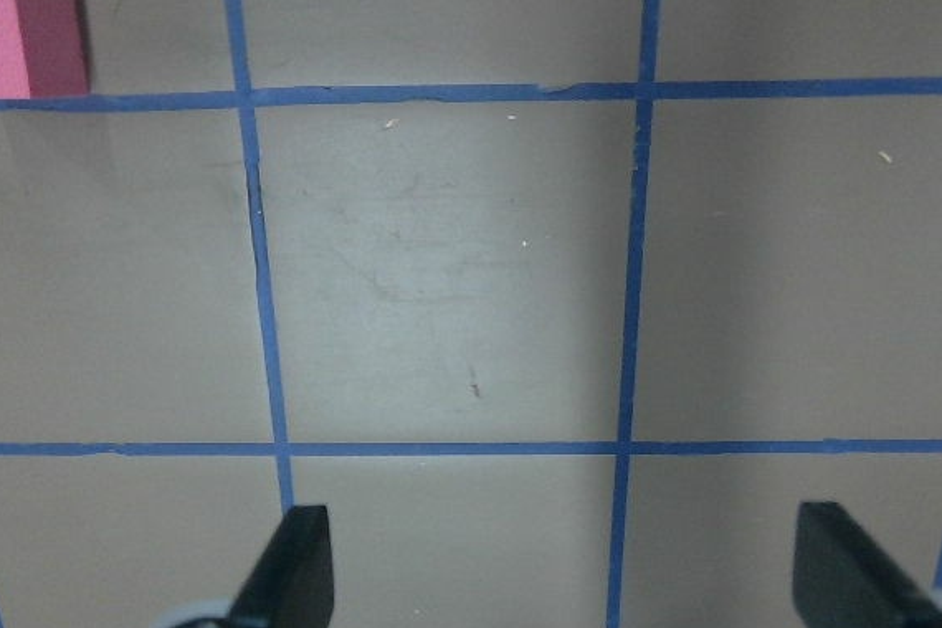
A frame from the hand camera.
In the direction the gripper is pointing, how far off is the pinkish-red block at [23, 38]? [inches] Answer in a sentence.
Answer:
Along where the gripper points, the separation between its tips and the pinkish-red block at [23, 38] is 10.6 in.
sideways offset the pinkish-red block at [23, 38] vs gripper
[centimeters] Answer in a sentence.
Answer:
Compared with the fingertips, the pinkish-red block at [23, 38] sits off to the side by 26.9 cm to the left.
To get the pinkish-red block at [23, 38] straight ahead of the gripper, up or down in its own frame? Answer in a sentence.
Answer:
In the end effector's frame, pointing straight at the pinkish-red block at [23, 38] requires the gripper to move up.
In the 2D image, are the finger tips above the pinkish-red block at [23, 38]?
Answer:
No.
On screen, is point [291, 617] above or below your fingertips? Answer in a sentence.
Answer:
In the image, point [291, 617] is below the fingertips.
